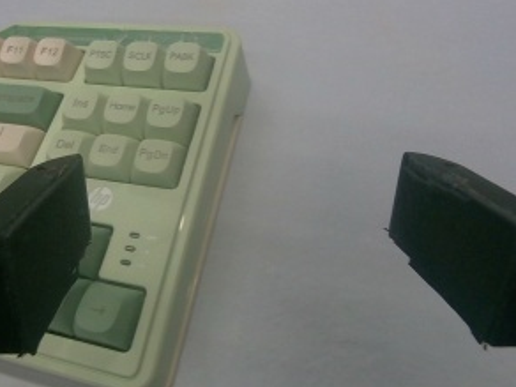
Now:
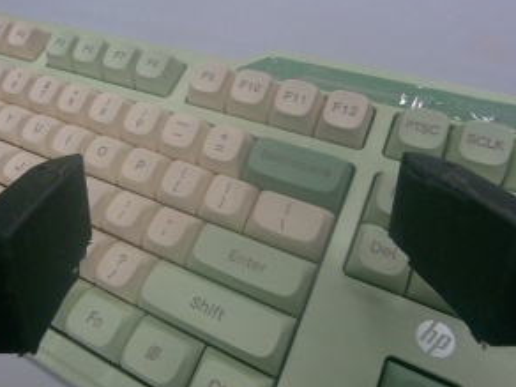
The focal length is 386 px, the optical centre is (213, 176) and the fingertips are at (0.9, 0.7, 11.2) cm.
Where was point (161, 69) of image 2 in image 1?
out of view
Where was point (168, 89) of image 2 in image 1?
out of view
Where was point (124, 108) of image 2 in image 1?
out of view
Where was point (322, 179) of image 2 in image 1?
[27, 104]
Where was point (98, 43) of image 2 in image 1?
out of view
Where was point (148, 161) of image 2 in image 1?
out of view
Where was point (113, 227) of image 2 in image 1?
out of view
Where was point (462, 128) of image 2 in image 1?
[124, 49]
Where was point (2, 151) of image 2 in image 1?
out of view
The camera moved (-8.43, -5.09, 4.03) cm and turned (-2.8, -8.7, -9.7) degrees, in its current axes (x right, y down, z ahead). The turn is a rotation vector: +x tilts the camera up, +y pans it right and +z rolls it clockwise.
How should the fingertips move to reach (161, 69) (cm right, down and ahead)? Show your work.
In image 1: out of view, so can't triangulate
Depth by eye ≈ 16.8 cm
Right of the camera = (x - centre x) · depth / focal length = (161 - 213) · 16.8 / 386 = -2.3 cm
Down from the camera = (y - centre y) · depth / focal length = (69 - 176) · 16.8 / 386 = -4.7 cm
Offset = (right, down, depth) - fingertips = (-2.3, -4.7, 16.8) - (0.9, 0.7, 11.2) = (-3.2, -5.4, 5.6) cm
Between the fingers? no
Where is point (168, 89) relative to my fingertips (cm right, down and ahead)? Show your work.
In image 1: out of view, so can't triangulate
Depth by eye ≈ 17.2 cm
Right of the camera = (x - centre x) · depth / focal length = (168 - 213) · 17.2 / 386 = -2.0 cm
Down from the camera = (y - centre y) · depth / focal length = (89 - 176) · 17.2 / 386 = -3.9 cm
Offset = (right, down, depth) - fingertips = (-2.0, -3.9, 17.2) - (0.9, 0.7, 11.2) = (-2.9, -4.6, 6.0) cm
Between the fingers? no
